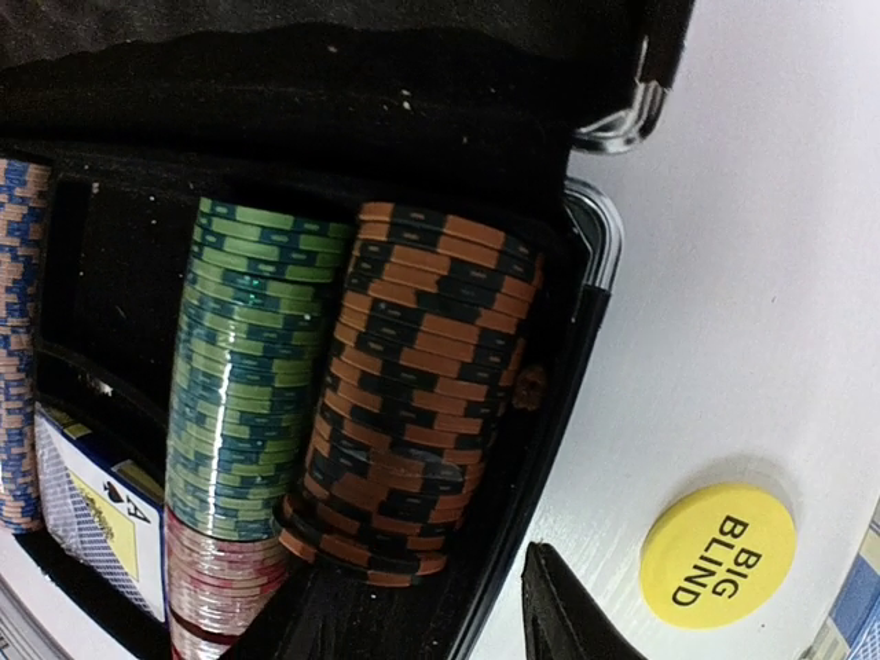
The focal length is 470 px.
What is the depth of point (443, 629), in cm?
10.3
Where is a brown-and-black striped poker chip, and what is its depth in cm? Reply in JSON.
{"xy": [389, 271], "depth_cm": 8.2}
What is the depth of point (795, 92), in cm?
9.3
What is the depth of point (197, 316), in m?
0.10
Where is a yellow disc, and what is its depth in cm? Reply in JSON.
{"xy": [719, 550], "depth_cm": 10.7}
